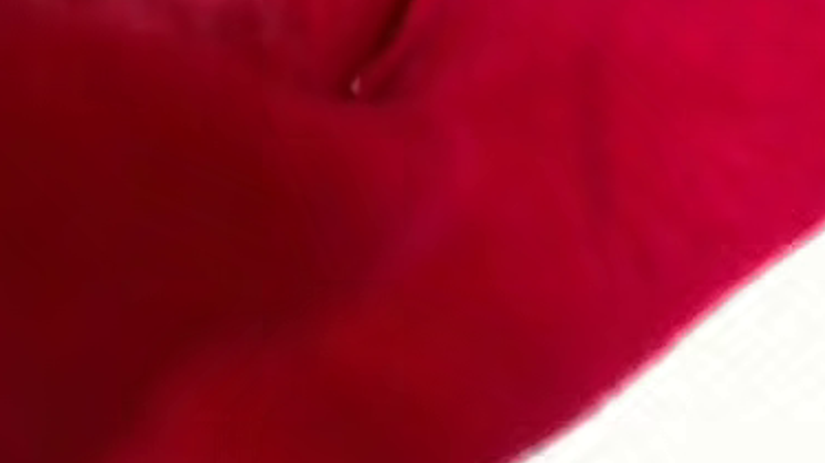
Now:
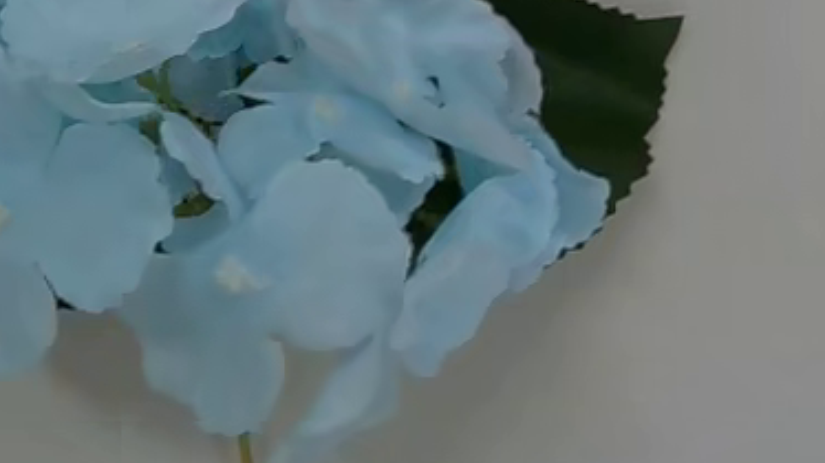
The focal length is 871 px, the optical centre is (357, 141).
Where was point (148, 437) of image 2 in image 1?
out of view
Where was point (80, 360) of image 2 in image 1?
out of view
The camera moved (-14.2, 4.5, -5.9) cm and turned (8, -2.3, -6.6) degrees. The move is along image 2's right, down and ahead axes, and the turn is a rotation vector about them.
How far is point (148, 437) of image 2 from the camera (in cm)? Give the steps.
Match in image 1: out of view, so can't triangulate
Estimated depth ≈ 27.4 cm
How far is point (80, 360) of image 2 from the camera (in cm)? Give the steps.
Match in image 1: out of view, so can't triangulate
Estimated depth ≈ 27.7 cm
